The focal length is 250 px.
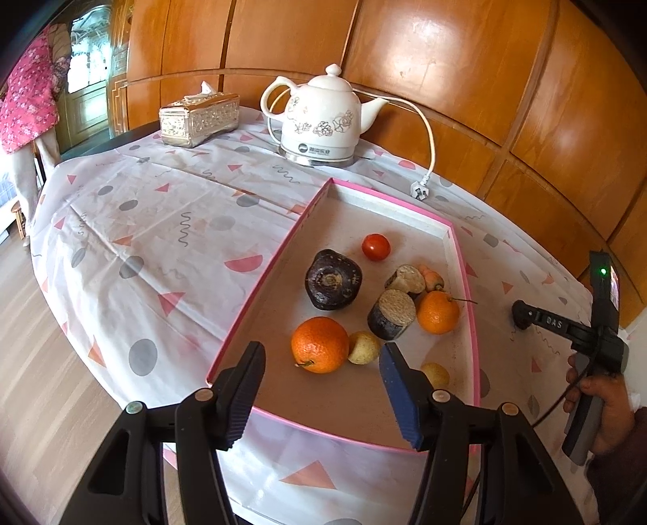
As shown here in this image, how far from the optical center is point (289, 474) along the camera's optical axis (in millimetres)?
123

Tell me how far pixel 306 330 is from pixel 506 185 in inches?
20.74

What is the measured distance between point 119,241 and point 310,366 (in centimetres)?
25.5

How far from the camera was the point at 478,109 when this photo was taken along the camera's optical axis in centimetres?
32.7

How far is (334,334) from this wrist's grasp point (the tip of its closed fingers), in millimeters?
27

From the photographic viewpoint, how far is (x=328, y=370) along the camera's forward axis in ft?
0.509

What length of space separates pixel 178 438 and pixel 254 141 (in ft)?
1.740

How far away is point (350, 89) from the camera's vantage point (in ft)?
1.125

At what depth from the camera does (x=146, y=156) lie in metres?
0.371

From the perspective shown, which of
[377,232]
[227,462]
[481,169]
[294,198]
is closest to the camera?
[227,462]

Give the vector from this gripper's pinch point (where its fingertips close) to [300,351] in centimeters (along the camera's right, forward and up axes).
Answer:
(-1.3, 2.3, -1.0)

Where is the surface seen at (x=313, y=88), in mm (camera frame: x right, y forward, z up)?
(-12, 328, 329)

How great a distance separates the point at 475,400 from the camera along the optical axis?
0.146 metres

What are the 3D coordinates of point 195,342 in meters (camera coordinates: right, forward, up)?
(-0.095, 0.168, -0.046)

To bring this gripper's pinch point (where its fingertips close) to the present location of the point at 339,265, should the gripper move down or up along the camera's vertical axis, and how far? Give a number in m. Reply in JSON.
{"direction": "up", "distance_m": 0.047}

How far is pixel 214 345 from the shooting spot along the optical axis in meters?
0.170

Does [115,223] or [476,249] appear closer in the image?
[115,223]

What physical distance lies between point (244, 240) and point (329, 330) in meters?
0.150

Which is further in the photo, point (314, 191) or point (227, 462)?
point (314, 191)

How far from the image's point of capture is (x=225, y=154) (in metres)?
0.395

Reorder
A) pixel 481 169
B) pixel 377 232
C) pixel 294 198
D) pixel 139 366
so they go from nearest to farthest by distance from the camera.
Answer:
pixel 139 366, pixel 377 232, pixel 294 198, pixel 481 169

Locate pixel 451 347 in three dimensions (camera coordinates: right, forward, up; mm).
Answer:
(123, 206, -62)

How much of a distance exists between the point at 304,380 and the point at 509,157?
553mm

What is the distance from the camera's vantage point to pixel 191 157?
14.91 inches

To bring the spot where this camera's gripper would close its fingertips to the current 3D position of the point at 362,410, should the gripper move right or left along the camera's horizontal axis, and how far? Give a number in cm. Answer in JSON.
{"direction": "right", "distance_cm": 3.0}

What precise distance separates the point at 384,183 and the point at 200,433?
0.446m
